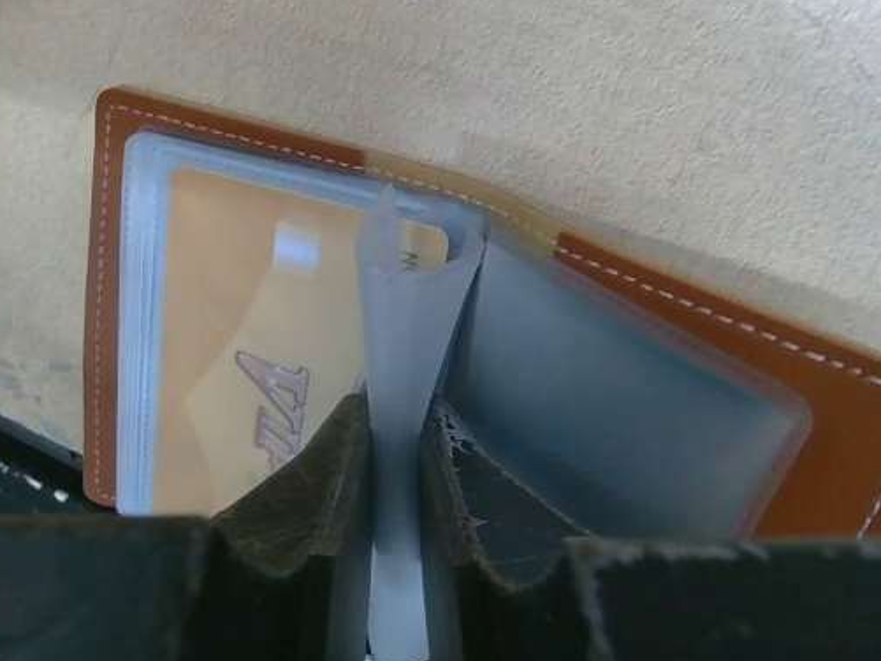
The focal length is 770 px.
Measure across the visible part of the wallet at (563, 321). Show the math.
Actual size ≈ 14.9 cm
Opposite edges: (86, 298), (825, 334)
Apparent size = √((825 - 86)² + (334 - 298)²) = 740 px
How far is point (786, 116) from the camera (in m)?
0.12
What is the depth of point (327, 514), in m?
0.09
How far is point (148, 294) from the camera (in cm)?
15.9
